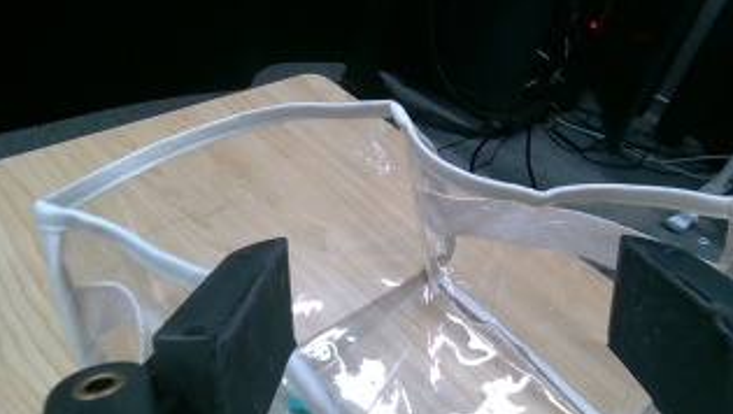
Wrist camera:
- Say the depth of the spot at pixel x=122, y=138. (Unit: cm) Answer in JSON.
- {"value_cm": 51.2}
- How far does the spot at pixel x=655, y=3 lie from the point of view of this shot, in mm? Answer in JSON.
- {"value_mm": 1485}
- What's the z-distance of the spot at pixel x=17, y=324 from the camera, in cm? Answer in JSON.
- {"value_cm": 35.3}
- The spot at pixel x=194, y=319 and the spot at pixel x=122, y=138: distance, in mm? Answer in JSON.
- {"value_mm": 496}
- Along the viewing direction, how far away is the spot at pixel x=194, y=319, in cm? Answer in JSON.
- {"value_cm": 7.1}
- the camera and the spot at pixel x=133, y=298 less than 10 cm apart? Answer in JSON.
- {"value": false}
